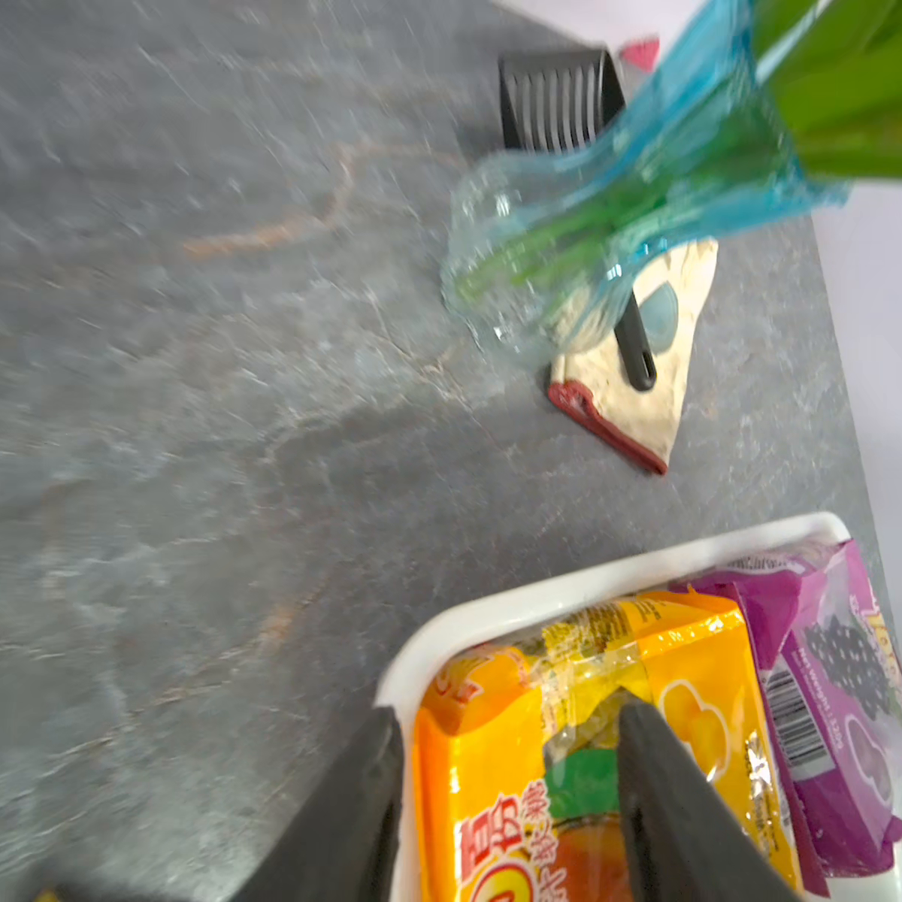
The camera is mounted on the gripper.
Tapping the fruit bag at pixel column 856, row 753 on its left edge sends it which way, toward the centre or away from the centre of the image?
Answer: Away from the centre
To push the fruit bag at pixel column 856, row 753 off the nearer of the photo's left and right edges, which side of it do I poke, right or left?
Answer: Left
